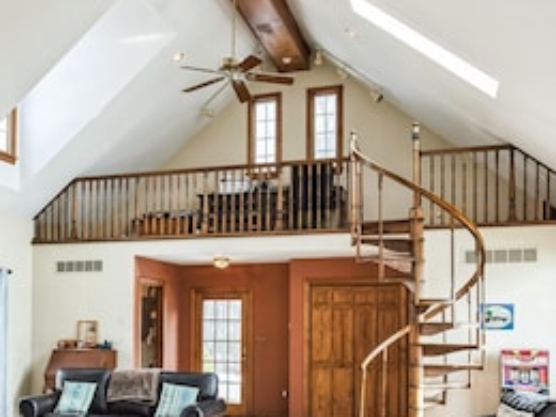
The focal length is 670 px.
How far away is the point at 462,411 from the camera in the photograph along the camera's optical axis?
7553mm

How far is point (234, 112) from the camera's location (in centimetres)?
1043

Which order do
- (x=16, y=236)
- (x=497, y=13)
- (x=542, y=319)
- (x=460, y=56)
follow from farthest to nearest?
(x=16, y=236)
(x=542, y=319)
(x=460, y=56)
(x=497, y=13)

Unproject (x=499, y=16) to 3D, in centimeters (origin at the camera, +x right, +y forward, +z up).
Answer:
(137, 457, 118)

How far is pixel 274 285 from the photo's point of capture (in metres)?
9.88

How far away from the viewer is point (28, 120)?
8.66m

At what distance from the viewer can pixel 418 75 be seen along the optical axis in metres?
7.29

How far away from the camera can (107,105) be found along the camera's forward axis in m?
8.27

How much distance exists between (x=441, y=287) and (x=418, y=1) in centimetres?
365

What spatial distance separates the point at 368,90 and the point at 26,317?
576 cm

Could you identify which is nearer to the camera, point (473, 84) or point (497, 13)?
point (497, 13)

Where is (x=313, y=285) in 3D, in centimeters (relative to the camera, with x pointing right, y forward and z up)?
(46, 922, -108)

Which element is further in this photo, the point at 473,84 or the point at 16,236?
the point at 16,236

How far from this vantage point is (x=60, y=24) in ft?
22.1

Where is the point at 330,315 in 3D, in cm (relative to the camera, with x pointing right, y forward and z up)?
(69, 910, -147)

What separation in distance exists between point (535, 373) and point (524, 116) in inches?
109

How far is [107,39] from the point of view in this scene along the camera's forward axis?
27.8 feet

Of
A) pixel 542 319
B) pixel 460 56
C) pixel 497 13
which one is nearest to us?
pixel 497 13

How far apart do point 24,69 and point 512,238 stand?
551 centimetres

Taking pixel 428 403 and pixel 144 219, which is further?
pixel 144 219

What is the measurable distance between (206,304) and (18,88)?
4544 millimetres

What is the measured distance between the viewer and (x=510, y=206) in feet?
26.0

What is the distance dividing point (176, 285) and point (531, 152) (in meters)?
5.19
